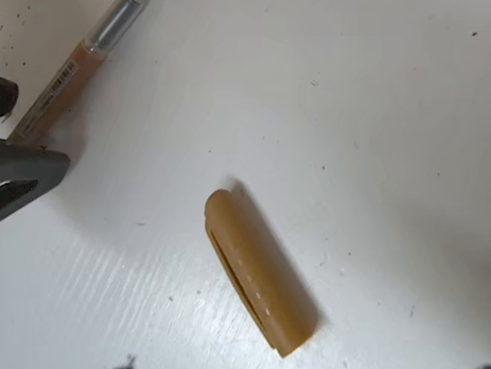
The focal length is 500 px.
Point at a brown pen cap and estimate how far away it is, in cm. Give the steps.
Position in the image: (273, 294)
Endpoints: (233, 284), (282, 254)
Size in pixels = sqrt((282 - 233)**2 + (284 - 254)**2) = 57 px
Physical size ~ 2.0 cm
Distance = focal length * physical size / size in pixels = 500 * 2.0 / 57 = 17.5 cm
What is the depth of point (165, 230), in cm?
20.1
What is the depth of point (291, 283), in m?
0.178
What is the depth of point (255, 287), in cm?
17.2
